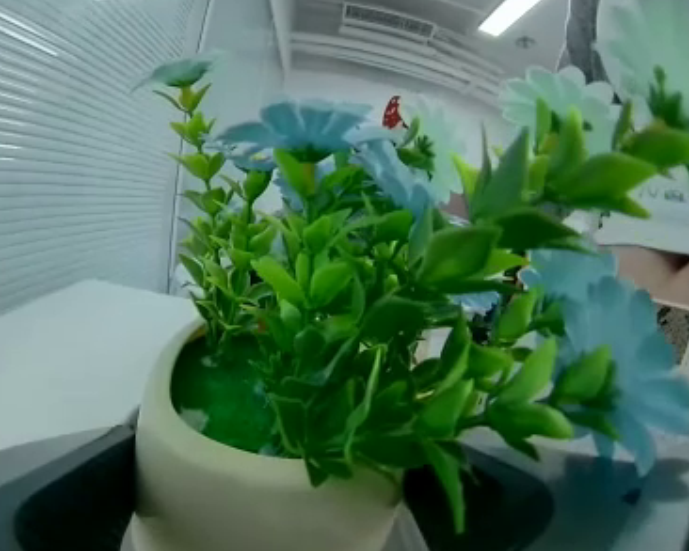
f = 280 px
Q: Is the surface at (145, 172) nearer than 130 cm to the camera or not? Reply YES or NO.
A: YES
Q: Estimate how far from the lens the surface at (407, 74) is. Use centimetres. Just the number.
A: 296.3
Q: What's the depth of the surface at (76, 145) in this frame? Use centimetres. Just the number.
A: 39.6
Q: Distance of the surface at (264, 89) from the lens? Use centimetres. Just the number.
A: 192.6
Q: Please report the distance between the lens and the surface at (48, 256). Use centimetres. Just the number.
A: 37.7
